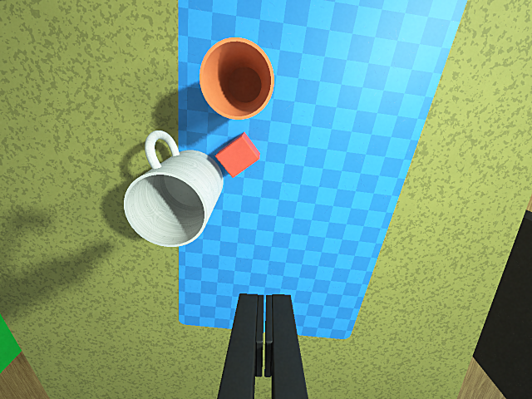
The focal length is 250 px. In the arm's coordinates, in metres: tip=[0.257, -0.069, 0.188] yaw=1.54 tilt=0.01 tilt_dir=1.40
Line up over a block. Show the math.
Block: at (238, 155)
Going straight down, the gripper lands at: (265, 158)
Gap right in the image ≈ -0.034 m
Gap up in the image ≈ 0.013 m
Image right, in the arm's axes = (cos(yaw), sin(yaw)) = (cos(1.54), sin(1.54)) = (0.031, 1.000)
Image up, in the arm's axes = (-sin(yaw), cos(yaw)) = (-1.000, 0.031)
Move = gap right × image right + gap up × image up = -0.034 × (0.031, 1.000) + 0.013 × (-1.000, 0.031) = (-0.014, -0.034) m
Goal = tip + move = (0.257, -0.069) + (-0.014, -0.034) = (0.243, -0.103) m
Length of the move = √((-0.014)² + (-0.034)²) = 0.037 m
Lined up before moving (within 0.02 m)? 0.037 ≥ 0.02, so no
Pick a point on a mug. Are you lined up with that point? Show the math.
Mug: at (170, 198)
Going straight down, the gripper lands at: (265, 158)
Gap right in the image ≈ -0.140 m
Gap up in the image ≈ -0.060 m
Image right, in the arm's axes = (cos(yaw), sin(yaw)) = (cos(1.54), sin(1.54)) = (0.031, 1.000)
Image up, in the arm's axes = (-sin(yaw), cos(yaw)) = (-1.000, 0.031)
Move = gap right × image right + gap up × image up = -0.140 × (0.031, 1.000) + (-0.060) × (-1.000, 0.031) = (0.056, -0.142) m
Goal = tip + move = (0.257, -0.069) + (0.056, -0.142) = (0.313, -0.211) m
Length of the move = √(0.056² + (-0.142)²) = 0.153 m
Lined up (within 0.02 m)? 0.153 ≥ 0.02, so no
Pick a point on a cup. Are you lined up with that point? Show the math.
Cup: at (236, 78)
Going straight down, the gripper lands at: (265, 158)
Gap right in the image ≈ -0.038 m
Gap up in the image ≈ 0.104 m
Image right, in the arm's axes = (cos(yaw), sin(yaw)) = (cos(1.54), sin(1.54)) = (0.031, 1.000)
Image up, in the arm's axes = (-sin(yaw), cos(yaw)) = (-1.000, 0.031)
Move = gap right × image right + gap up × image up = -0.038 × (0.031, 1.000) + 0.104 × (-1.000, 0.031) = (-0.105, -0.035) m
Goal = tip + move = (0.257, -0.069) + (-0.105, -0.035) = (0.152, -0.104) m
Length of the move = √((-0.105)² + (-0.035)²) = 0.111 m
Lined up (within 0.02 m)? 0.111 ≥ 0.02, so no
